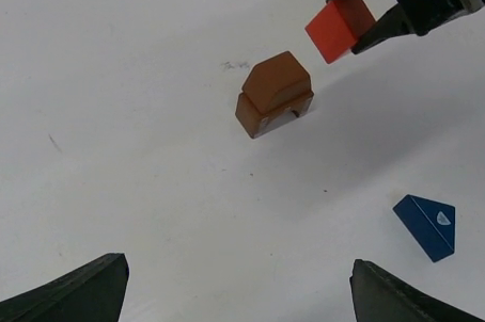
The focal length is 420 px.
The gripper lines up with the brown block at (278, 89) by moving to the right.
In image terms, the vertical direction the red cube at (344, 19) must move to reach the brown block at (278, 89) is down.
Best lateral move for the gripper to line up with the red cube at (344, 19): right.
